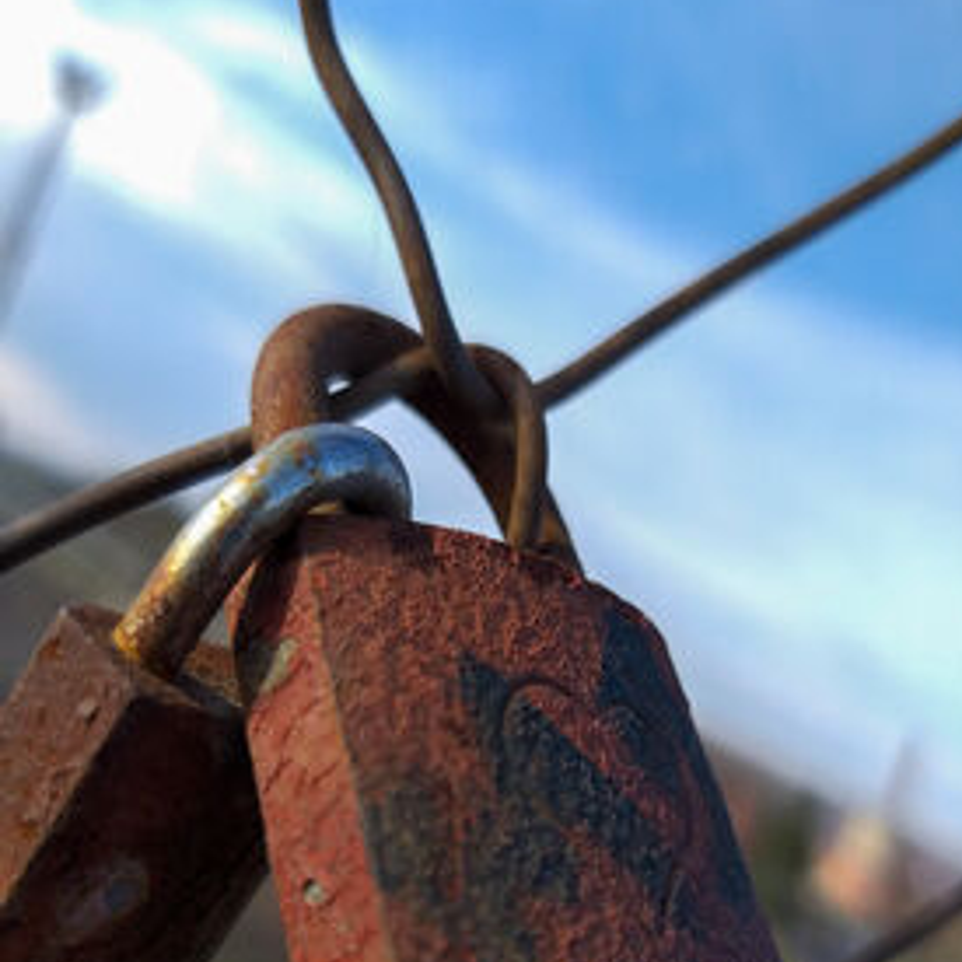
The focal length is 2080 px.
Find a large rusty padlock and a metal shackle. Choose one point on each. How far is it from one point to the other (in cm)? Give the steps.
Large rusty padlock: pixel (487, 834), depth ≈ 15.1 cm
Metal shackle: pixel (257, 529), depth ≈ 15.2 cm
Gap in the image plane ≈ 2.8 cm
Depth gap = 15.2 - 15.1 = 0.1 cm
Distance = √(gap in the image plane² + depth gap²) = √(2.8² + 0.1²) = 2.8 cm
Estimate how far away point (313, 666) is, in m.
0.151
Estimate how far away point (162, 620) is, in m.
0.153
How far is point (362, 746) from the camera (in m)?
0.151
